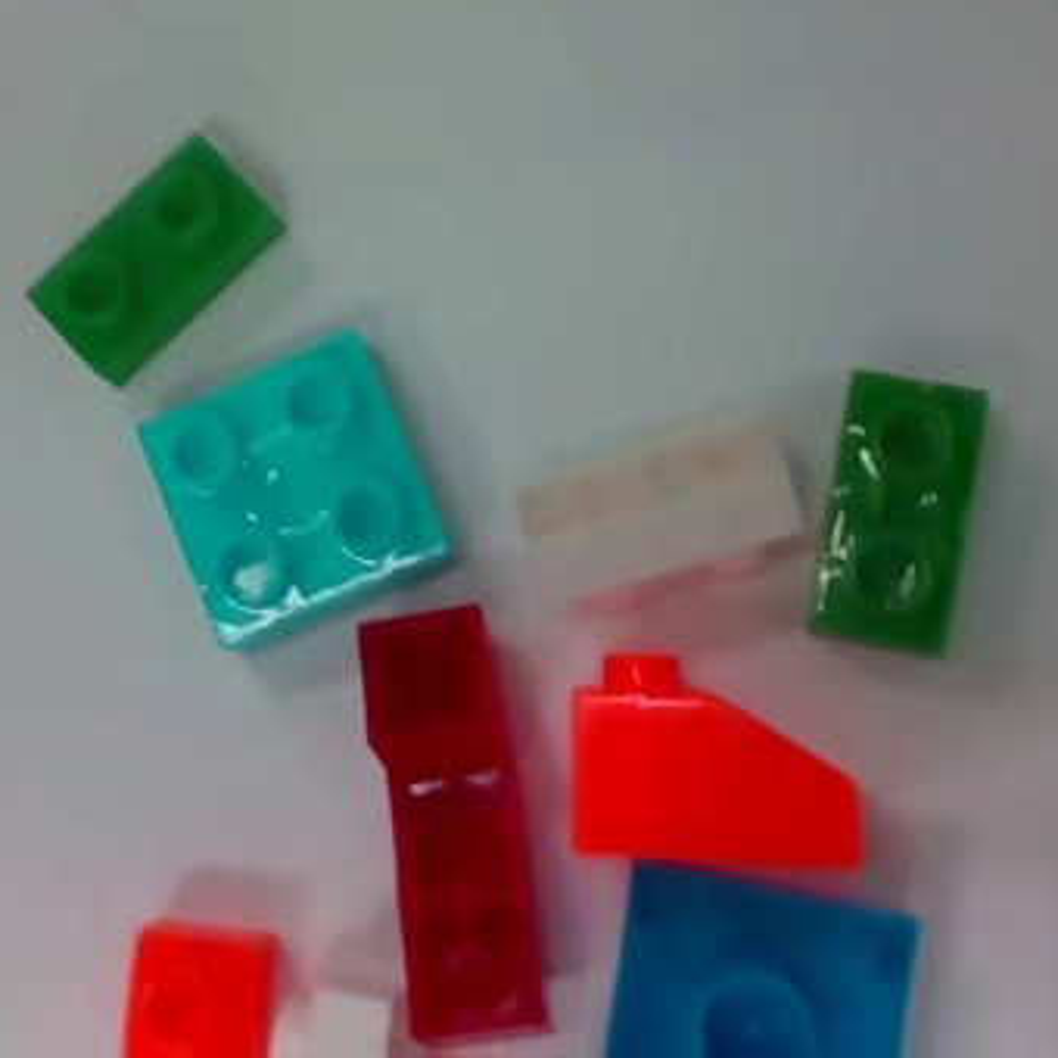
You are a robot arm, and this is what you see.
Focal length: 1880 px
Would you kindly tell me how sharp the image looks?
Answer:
Rather soft and slightly blurry.
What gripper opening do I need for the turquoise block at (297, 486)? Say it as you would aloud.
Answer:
Three centimetres
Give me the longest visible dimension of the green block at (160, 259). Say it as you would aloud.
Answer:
Three centimetres
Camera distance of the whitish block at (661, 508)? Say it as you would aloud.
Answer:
Twenty-two centimetres
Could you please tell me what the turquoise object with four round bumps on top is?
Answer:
It is a plastic toy building brick.
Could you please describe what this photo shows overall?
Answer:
Several plastic toy building bricks are scattered across a plain, pale grey surface. They come in green, turquoise, white, red, dark red and blue, and some at the bottom are cut off by the edge of the photo.
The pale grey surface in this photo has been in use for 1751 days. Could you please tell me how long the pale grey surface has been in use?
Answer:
It has been in use for 1751 days.
